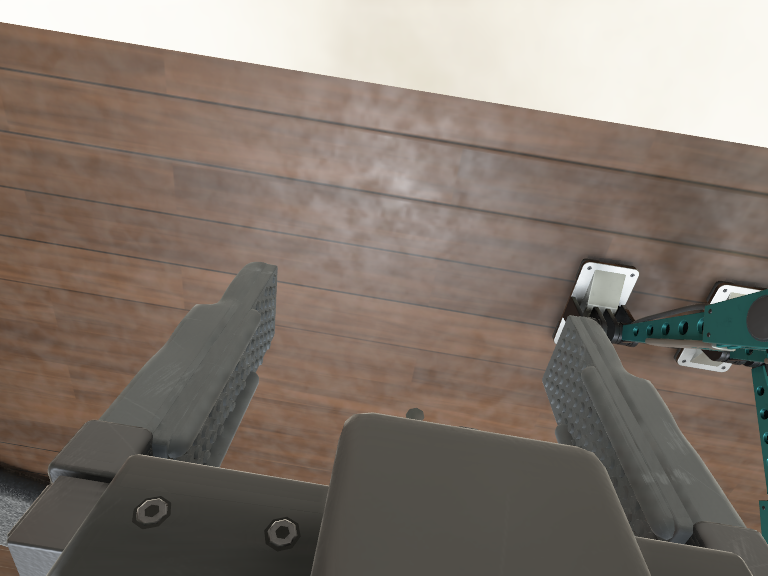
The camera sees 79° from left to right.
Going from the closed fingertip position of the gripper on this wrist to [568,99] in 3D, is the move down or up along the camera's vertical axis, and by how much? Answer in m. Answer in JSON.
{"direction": "up", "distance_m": 0.079}

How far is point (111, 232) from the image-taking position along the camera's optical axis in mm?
1027

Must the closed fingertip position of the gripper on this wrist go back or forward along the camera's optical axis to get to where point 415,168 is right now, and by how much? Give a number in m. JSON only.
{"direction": "forward", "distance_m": 0.743}

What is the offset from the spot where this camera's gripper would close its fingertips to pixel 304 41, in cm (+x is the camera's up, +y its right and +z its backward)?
(9.9, -3.9, -0.7)

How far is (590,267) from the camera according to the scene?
941mm

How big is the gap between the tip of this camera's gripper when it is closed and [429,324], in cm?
92.1

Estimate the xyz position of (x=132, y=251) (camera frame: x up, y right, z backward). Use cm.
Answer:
(8.2, -56.6, -104.6)

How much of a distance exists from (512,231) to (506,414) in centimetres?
49.8

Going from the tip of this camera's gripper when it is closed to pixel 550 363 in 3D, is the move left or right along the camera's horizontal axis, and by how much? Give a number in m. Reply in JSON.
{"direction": "right", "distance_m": 0.046}

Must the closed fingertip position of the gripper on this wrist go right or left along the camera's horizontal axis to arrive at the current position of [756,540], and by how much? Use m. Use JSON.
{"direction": "right", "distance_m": 0.056}

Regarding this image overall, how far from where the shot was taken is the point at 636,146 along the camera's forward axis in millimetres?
846

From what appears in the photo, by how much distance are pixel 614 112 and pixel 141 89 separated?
94.2cm

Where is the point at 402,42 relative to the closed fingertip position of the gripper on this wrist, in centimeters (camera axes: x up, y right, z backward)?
(9.8, -0.4, -0.4)

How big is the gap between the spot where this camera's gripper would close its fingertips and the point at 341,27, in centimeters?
10.6

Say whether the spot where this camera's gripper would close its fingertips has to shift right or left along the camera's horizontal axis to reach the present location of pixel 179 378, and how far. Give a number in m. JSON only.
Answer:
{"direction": "left", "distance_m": 0.054}

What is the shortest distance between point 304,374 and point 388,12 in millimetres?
1084

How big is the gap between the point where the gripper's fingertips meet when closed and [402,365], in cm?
99.3

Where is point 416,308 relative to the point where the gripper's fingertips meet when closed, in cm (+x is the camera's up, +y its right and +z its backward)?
(-3.4, 6.3, -89.5)

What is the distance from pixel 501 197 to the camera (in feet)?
2.996

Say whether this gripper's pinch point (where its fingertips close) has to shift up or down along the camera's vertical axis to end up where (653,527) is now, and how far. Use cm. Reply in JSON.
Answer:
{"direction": "down", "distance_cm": 3.3}
